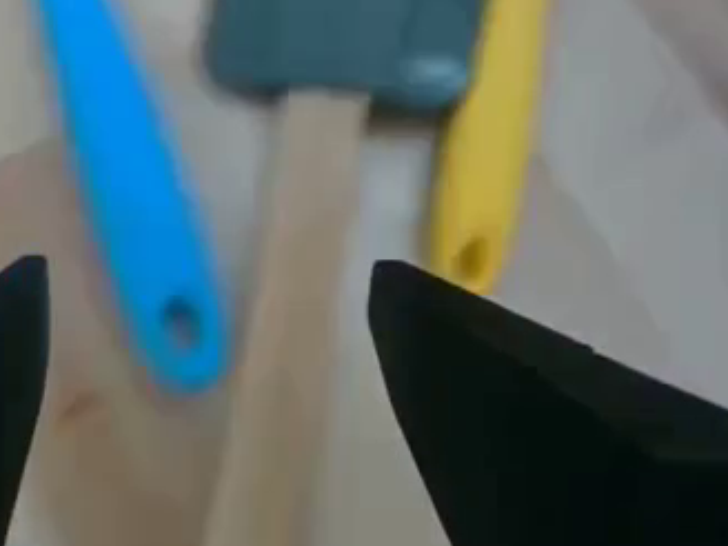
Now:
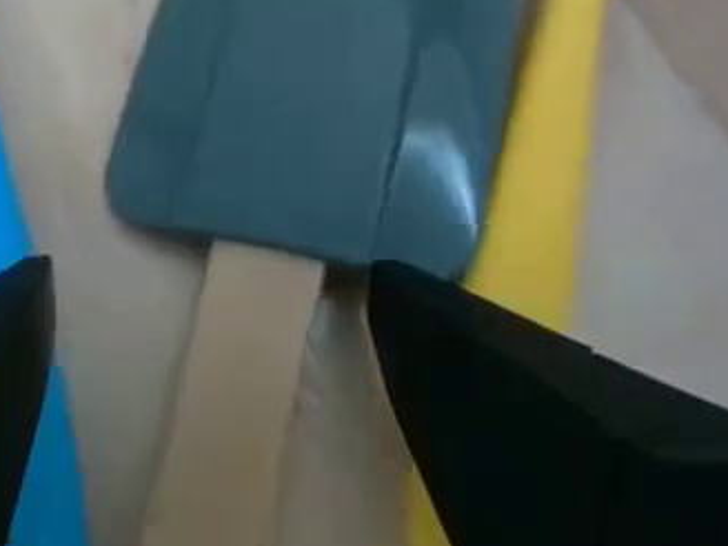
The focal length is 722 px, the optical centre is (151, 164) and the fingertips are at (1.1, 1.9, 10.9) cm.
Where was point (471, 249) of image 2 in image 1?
[463, 88]
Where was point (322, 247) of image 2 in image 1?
[367, 83]
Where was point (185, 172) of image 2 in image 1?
[263, 45]
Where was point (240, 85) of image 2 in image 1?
out of view
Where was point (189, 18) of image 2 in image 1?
out of view
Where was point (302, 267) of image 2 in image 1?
[354, 100]
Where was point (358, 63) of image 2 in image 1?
out of view
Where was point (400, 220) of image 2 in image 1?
[418, 65]
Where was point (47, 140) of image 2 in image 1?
[152, 33]
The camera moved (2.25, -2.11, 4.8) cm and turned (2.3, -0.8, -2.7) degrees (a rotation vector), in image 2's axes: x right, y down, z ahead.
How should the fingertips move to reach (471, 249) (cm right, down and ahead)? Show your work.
Match in image 1: (463, 88)
Lens distortion: small
With the camera's turn undone = (463, 88) rotated by (-2.3, 0.8, 2.7) degrees = (477, 132)
Disparity in y = 132 - 249 = -117 px
Pixels from centre = 132 - 164 = -32 px
Depth = (focal length × move down - pixels from centre × move ahead) / disparity = (722 × (-2.11) - (-32) × 4.8) / (-117) = (-1523.42 - (-153.6)) / (-117) = -1369.82 / (-117) = 11.7 cm
Right of the camera = (x - centre x) × depth / focal length = (471 - 151) × 11.7 / 722 = 5.2 cm
Down from the camera = (y - centre y) × depth / focal length = (249 - 164) × 11.7 / 722 = 1.4 cm
From the fingertips = (right, down, depth) - fingertips = (5.2, 1.4, 11.7) - (1.1, 1.9, 10.9) = (4.1, -0.5, 0.8) cm
If I closed now, would that point be between the fingertips? maybe
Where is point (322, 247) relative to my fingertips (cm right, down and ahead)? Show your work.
Match in image 1: (367, 83)
Lens distortion: small
With the camera's turn undone = (367, 83) rotated by (-2.3, 0.8, 2.7) degrees = (380, 122)
Disparity in y = 122 - 247 = -125 px
Pixels from centre = 122 - 164 = -42 px
Depth = (focal length × move down - pixels from centre × move ahead) / disparity = (722 × (-2.11) - (-42) × 4.8) / (-125) = (-1523.42 - (-201.6)) / (-125) = -1321.82 / (-125) = 10.6 cm
Right of the camera = (x - centre x) × depth / focal length = (322 - 151) × 10.6 / 722 = 2.5 cm
Down from the camera = (y - centre y) × depth / focal length = (247 - 164) × 10.6 / 722 = 1.2 cm
From the fingertips = (right, down, depth) - fingertips = (2.5, 1.2, 10.6) - (1.1, 1.9, 10.9) = (1.4, -0.7, -0.3) cm
If I closed now, would that point be between the fingertips? yes
